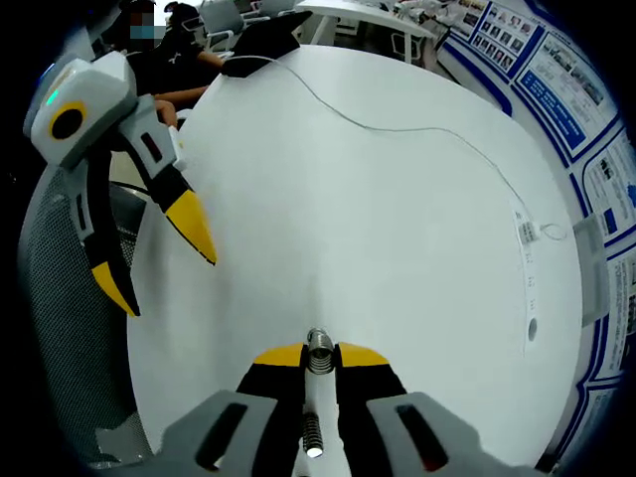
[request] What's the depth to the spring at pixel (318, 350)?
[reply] 11.1 centimetres, roughly.
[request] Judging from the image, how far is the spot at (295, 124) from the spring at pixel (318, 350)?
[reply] Estimated: 26.7 centimetres.
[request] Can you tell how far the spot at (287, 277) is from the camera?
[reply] 19.0 centimetres from the camera.
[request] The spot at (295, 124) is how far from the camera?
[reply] The camera is 25.1 centimetres from the spot at (295, 124).
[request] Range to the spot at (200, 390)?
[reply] Depth: 14.5 centimetres.
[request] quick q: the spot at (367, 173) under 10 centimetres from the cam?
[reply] no
